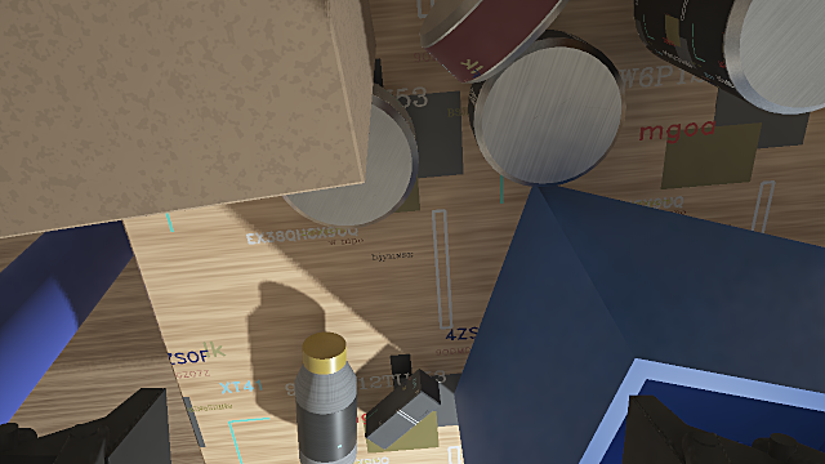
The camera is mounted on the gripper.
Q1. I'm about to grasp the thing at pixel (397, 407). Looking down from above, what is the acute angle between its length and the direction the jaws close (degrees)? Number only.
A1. 48

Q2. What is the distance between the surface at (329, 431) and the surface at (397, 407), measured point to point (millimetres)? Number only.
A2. 53

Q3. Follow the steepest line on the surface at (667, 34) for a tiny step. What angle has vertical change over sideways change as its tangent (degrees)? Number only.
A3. 90

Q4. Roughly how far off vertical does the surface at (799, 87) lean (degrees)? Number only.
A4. 90

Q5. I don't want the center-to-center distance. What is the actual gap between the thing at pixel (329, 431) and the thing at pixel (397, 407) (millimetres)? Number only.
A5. 6

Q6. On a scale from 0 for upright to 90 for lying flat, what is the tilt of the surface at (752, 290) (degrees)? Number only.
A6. 0

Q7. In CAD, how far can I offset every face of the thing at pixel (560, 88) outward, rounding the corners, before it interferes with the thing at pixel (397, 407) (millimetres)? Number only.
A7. 172

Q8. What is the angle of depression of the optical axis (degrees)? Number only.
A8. 62

